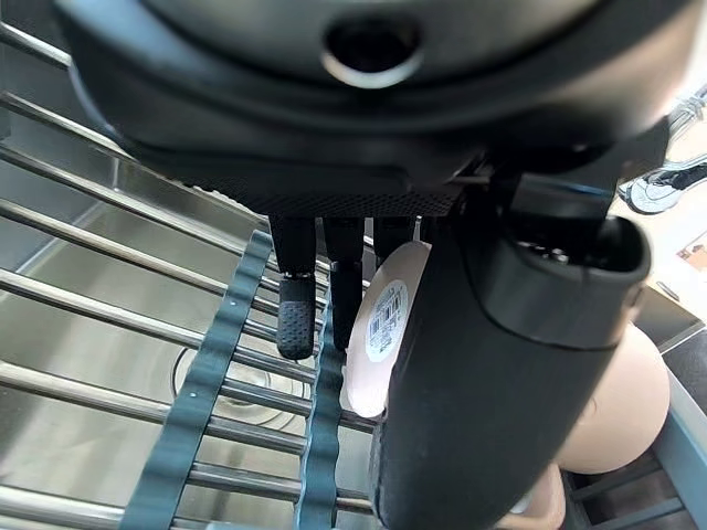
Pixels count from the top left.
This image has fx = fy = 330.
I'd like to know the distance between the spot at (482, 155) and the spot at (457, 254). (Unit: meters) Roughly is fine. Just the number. 0.02
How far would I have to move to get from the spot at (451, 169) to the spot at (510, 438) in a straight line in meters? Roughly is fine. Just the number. 0.05
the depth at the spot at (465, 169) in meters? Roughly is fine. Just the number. 0.06
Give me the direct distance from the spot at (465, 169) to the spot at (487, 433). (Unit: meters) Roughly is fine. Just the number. 0.05
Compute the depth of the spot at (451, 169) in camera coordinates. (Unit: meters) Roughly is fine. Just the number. 0.06
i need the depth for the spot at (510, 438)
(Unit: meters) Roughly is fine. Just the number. 0.07
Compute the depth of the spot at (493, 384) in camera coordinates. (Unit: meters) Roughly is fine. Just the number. 0.06
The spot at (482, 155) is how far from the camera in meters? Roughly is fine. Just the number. 0.06
